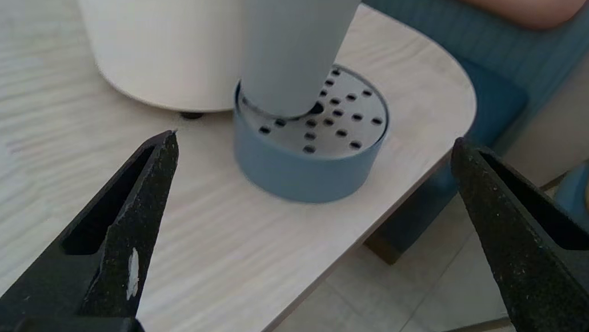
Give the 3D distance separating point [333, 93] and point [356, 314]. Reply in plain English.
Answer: The vector from point [333, 93] to point [356, 314] has a length of 32.7 inches.
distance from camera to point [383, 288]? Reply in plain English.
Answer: Point [383, 288] lies at roughly 41.1 inches from the camera.
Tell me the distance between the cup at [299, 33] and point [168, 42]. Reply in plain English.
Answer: The cup at [299, 33] and point [168, 42] are 4.3 inches apart.
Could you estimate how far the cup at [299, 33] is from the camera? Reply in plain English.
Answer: The distance from the camera to the cup at [299, 33] comes out to 8.4 inches.
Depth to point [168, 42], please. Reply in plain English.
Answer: Measured from the camera, point [168, 42] is 10.5 inches away.
